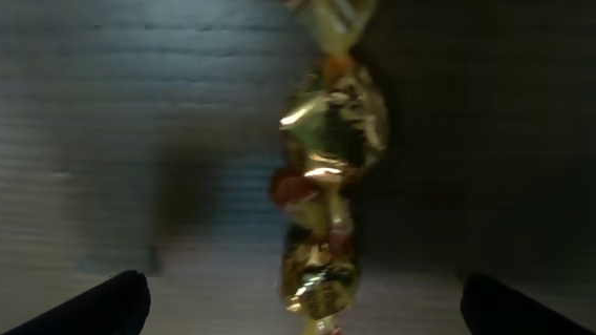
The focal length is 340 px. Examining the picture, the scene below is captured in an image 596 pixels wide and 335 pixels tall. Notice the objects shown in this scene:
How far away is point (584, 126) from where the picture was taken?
77 millimetres

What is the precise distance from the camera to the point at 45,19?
0.074 m

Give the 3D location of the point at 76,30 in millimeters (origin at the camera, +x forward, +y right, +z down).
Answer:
(74, -47, -29)

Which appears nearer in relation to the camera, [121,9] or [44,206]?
[121,9]

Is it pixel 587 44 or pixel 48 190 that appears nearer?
pixel 587 44

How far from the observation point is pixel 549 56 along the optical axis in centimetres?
7.0

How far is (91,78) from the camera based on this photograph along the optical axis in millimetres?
79

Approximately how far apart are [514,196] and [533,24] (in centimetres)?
4.2

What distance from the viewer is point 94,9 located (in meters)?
0.072

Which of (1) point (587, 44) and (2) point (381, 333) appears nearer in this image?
(1) point (587, 44)

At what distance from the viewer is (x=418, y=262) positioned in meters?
0.099

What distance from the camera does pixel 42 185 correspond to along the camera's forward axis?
0.309 ft

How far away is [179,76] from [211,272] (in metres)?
0.060

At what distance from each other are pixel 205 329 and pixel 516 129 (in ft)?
0.369

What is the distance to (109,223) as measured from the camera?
99 mm

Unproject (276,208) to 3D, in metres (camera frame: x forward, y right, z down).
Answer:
(0.093, -0.006, 0.011)

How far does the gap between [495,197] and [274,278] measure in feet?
0.219

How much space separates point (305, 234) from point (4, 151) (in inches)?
3.13

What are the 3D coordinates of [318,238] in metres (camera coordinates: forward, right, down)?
(0.083, 0.005, 0.017)

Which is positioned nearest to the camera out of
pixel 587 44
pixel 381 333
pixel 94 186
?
pixel 587 44

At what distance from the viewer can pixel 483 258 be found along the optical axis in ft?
0.318

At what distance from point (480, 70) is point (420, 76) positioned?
0.51 inches

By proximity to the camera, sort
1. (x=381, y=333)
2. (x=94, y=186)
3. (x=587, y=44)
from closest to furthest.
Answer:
(x=587, y=44), (x=94, y=186), (x=381, y=333)
